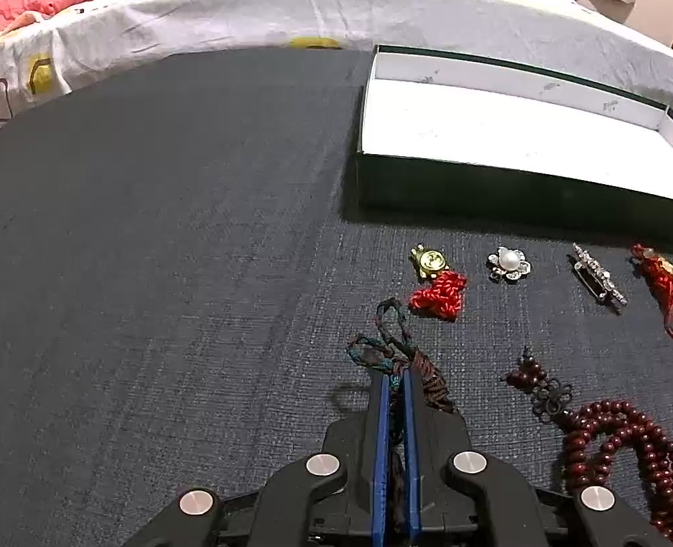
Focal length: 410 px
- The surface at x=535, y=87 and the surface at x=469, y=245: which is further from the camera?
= surface at x=535, y=87
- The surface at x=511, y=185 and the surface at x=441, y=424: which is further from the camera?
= surface at x=511, y=185
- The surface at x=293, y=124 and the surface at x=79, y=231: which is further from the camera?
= surface at x=293, y=124
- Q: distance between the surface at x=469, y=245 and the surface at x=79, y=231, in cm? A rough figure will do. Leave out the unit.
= 23
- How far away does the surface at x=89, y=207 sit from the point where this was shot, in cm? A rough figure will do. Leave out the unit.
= 23
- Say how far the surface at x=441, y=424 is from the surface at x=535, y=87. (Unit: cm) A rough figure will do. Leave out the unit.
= 37
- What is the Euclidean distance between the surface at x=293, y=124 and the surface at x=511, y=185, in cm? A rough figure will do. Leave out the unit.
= 18
